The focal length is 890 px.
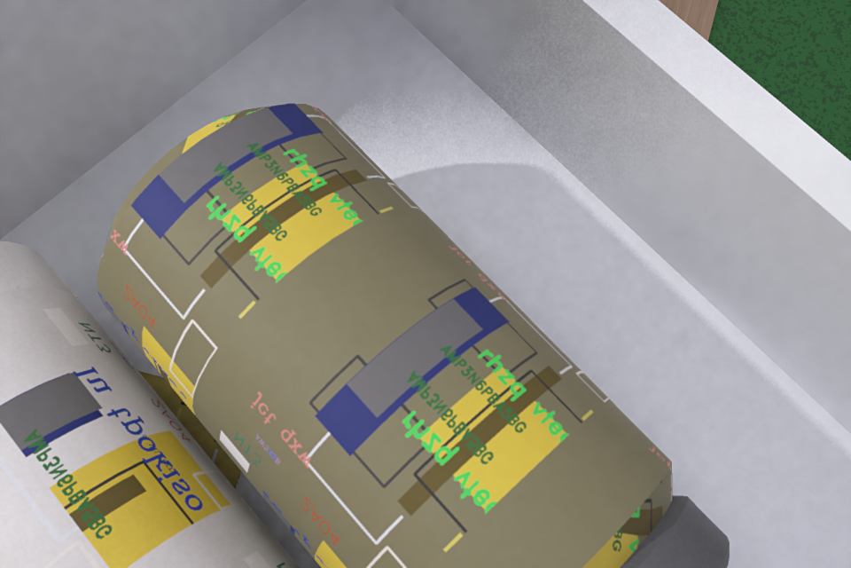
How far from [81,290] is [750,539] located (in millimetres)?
188

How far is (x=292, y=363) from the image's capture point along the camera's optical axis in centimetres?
16.9

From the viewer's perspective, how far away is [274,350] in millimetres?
170

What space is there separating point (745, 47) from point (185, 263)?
0.18 meters

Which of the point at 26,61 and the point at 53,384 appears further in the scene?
the point at 26,61

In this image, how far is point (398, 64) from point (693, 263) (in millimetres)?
104

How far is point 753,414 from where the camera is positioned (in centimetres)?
22.9

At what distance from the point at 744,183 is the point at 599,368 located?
6.9 centimetres

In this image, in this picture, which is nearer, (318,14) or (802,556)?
(802,556)

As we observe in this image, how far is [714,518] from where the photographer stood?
0.728 feet

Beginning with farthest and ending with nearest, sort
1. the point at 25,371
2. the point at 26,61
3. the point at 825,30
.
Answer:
1. the point at 825,30
2. the point at 26,61
3. the point at 25,371

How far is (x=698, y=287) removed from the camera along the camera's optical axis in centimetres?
23.8

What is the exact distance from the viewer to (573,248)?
0.803ft

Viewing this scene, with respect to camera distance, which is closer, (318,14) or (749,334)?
(749,334)

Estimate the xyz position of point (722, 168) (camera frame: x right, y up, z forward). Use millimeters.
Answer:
(63, 24, 188)

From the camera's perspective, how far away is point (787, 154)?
0.568 ft

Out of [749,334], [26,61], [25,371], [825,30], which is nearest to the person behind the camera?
[25,371]

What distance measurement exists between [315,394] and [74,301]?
0.07 meters

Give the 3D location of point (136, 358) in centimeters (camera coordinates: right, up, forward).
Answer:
(-7.8, -2.0, 24.0)

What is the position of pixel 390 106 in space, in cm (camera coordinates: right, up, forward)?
(-1.0, 5.2, 26.0)

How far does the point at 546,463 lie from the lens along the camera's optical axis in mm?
161

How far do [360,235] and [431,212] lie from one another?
0.242ft

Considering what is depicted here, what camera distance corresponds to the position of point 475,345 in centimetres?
17.1
